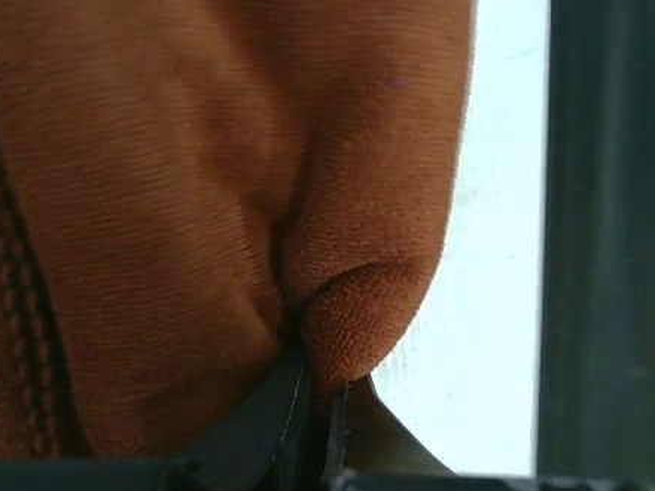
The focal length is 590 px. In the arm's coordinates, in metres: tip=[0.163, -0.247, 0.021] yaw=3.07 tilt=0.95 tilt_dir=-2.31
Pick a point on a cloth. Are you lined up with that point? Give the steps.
Cloth: pixel (164, 148)
Spot straight below the gripper: (299, 349)
Offset right in the picture ≈ -0.043 m
Offset up in the picture ≈ 0.050 m
Picture right, in the arm's axes = (cos(yaw), sin(yaw)) = (cos(3.07), sin(3.07)) = (-0.997, 0.072)
Picture up, in the arm's axes = (-sin(yaw), cos(yaw)) = (-0.072, -0.997)
Move = offset right × picture right + offset up × picture up = -0.043 × (-0.997, 0.072) + 0.050 × (-0.072, -0.997) = (0.039, -0.053) m
Goal = tip + move = (0.163, -0.247) + (0.039, -0.053) = (0.202, -0.300) m
Distance to move = √(0.039² + (-0.053)²) = 0.066 m
Lined up (within 0.02 m)? 0.066 ≥ 0.02, so no
